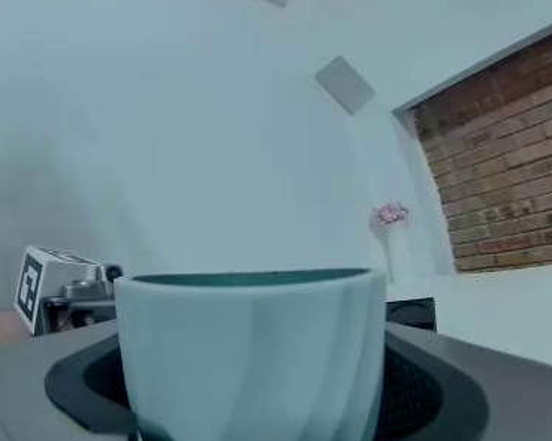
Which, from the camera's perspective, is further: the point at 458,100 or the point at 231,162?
the point at 458,100

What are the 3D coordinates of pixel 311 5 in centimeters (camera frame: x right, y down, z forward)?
(17.1, -91.2, 71.9)

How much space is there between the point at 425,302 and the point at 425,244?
37.3 cm

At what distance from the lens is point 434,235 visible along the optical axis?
2.461 ft

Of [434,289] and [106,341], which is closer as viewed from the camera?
[106,341]

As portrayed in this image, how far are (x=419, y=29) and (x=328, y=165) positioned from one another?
606 millimetres

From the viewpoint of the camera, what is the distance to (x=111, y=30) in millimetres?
396

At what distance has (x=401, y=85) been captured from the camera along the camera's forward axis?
687 millimetres

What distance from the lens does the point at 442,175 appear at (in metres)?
0.77

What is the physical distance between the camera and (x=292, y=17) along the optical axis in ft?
2.52

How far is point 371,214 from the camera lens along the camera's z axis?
2.487 ft

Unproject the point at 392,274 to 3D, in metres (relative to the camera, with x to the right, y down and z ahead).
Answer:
(0.420, 0.198, 0.768)

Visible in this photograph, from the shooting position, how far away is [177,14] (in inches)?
19.89

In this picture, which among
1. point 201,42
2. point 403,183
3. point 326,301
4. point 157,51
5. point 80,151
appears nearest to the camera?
point 326,301

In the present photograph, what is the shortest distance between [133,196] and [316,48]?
86.0 centimetres

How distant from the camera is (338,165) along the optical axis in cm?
74.5

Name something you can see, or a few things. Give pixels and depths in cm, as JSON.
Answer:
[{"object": "upright teal cup", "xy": [252, 390], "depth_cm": 5.8}]

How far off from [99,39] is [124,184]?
42.5 centimetres
